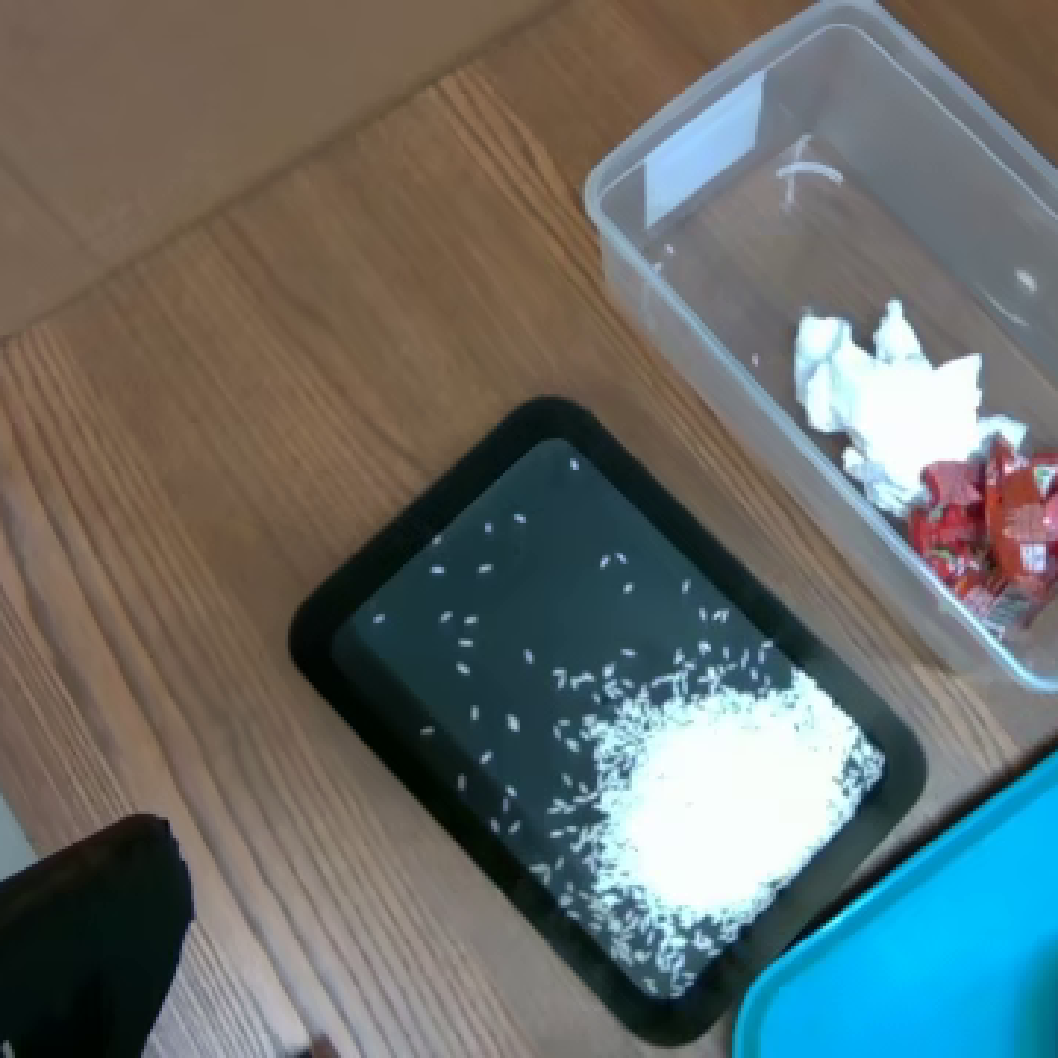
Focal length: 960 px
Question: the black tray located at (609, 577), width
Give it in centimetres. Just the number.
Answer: 19.7

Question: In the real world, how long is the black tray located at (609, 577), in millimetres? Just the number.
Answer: 288

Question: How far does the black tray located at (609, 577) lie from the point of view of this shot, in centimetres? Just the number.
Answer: 49.8

